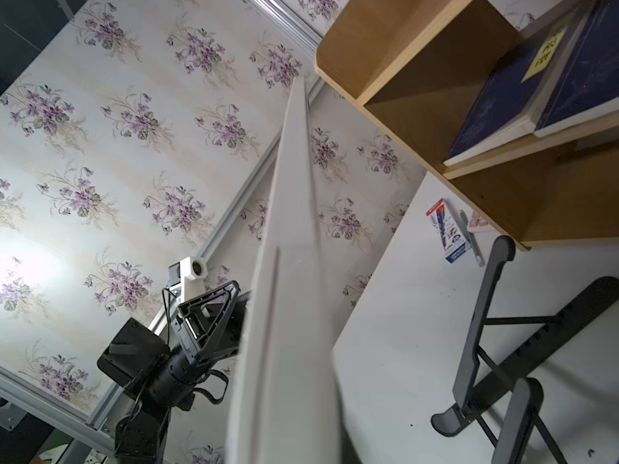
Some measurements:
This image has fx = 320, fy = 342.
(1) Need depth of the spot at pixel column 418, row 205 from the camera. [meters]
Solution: about 0.862 meters
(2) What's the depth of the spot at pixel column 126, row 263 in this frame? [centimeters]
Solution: about 71.4 centimeters
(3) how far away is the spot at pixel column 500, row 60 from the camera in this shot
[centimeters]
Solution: about 48.1 centimeters
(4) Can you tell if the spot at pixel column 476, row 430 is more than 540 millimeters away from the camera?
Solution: no
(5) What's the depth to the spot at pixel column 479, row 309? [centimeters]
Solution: about 38.3 centimeters
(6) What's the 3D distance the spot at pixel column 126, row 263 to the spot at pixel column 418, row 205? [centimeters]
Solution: about 73.1 centimeters
